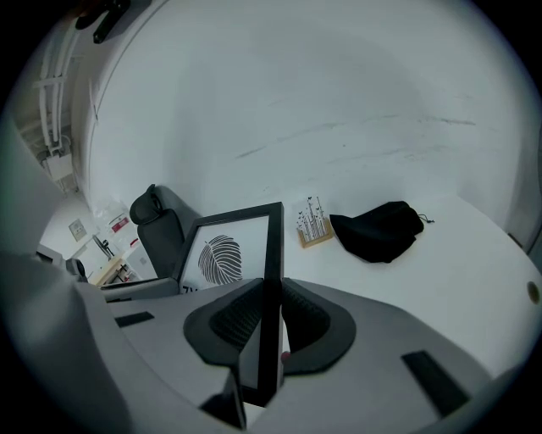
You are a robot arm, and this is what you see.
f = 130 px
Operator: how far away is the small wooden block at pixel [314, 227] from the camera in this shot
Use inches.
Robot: I'd say 15.1 in.
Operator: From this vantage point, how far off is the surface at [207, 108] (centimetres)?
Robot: About 33.5 cm from the camera.
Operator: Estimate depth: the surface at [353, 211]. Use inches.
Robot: It's 16.0 in away.
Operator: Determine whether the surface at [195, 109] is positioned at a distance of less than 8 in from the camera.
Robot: no
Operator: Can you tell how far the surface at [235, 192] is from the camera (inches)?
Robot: Roughly 19.0 in from the viewpoint.
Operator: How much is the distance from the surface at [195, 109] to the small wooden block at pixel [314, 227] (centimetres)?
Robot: That's roughly 58.7 cm.
